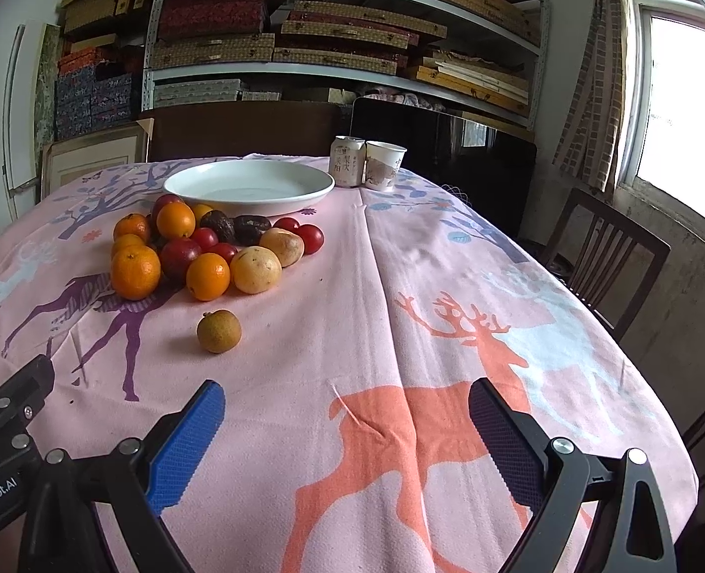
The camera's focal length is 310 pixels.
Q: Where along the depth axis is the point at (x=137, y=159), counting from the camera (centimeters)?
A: around 97.6 centimeters
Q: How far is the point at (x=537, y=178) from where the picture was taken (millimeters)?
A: around 1376 millimeters
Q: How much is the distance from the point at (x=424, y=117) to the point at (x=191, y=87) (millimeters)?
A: around 1016 millimeters
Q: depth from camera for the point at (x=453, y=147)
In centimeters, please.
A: around 122.2 centimeters
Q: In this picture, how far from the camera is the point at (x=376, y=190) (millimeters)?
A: around 544 millimeters
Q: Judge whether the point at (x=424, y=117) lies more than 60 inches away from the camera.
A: nope
